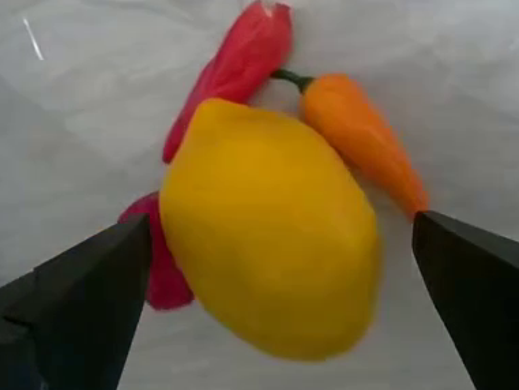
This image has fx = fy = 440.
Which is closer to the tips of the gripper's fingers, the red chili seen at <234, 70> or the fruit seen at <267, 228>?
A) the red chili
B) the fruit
B
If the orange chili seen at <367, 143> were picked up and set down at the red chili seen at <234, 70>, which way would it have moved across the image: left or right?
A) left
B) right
A
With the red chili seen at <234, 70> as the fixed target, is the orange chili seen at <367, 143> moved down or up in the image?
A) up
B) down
A
